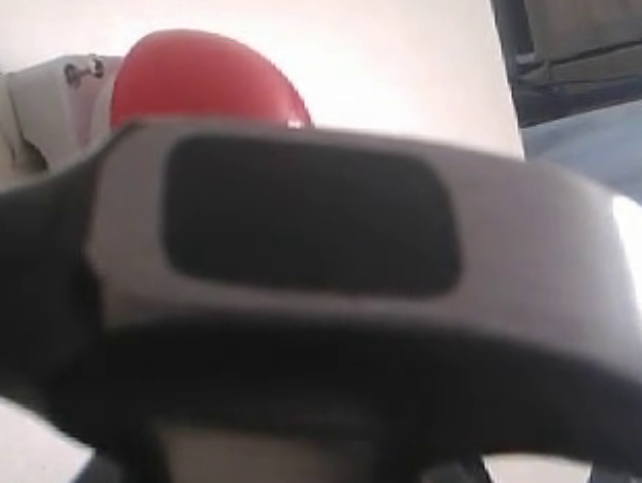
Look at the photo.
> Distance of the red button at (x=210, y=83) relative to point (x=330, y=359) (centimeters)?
Around 24.9 centimetres
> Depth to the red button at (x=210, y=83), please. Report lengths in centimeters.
Around 30.2 centimetres
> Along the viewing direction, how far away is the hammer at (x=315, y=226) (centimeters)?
Around 6.3 centimetres
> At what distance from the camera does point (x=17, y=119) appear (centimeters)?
Around 30.5 centimetres
